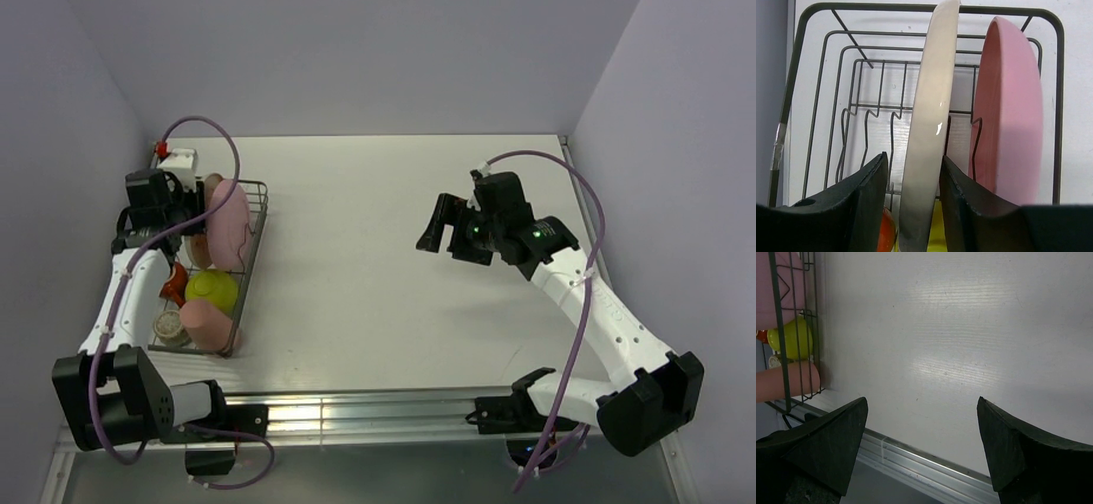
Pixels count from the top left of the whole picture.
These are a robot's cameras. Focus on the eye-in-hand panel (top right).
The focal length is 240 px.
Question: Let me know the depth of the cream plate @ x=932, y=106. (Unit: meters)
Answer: 0.106

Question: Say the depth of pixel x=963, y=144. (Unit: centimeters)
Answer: 31.5

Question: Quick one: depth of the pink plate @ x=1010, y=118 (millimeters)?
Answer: 106

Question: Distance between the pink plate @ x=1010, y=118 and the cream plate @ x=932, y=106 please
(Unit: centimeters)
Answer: 3.6

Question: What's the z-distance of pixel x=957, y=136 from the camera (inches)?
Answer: 12.5

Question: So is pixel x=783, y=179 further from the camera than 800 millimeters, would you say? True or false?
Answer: false

